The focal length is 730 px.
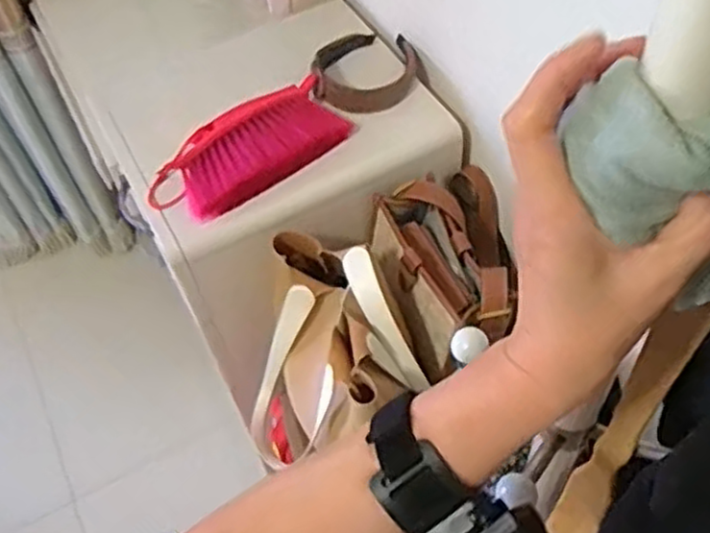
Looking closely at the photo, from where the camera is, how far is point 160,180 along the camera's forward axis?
0.900 m

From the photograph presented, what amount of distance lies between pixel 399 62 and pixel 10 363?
1532mm

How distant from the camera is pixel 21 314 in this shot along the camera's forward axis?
1973 mm

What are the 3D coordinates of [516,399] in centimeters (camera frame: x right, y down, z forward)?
(7.2, 5.9, 32.6)

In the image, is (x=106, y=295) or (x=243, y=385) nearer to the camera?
(x=243, y=385)

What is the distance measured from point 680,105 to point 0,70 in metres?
1.518

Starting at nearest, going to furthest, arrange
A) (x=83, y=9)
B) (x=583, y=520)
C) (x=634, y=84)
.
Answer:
1. (x=634, y=84)
2. (x=583, y=520)
3. (x=83, y=9)

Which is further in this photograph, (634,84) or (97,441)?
(97,441)

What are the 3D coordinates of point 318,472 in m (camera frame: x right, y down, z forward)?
(-0.018, 0.099, 0.353)

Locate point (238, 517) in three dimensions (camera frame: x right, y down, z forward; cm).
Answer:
(-5.7, 12.2, 35.7)

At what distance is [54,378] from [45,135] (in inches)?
28.48

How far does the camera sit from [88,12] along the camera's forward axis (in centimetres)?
134.6

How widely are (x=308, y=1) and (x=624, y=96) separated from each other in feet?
2.976

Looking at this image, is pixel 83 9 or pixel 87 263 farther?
pixel 87 263

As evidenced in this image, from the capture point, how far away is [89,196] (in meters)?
1.783

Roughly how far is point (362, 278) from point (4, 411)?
161.7cm

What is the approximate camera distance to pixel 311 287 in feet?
2.838

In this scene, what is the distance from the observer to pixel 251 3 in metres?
1.312

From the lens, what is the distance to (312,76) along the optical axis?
0.945 m

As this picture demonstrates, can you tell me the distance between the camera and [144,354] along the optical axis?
1.977 meters

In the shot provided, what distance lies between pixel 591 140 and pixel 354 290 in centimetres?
56.0

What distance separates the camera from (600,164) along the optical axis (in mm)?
282

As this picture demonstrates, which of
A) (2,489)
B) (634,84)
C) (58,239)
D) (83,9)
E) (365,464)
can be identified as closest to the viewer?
(634,84)
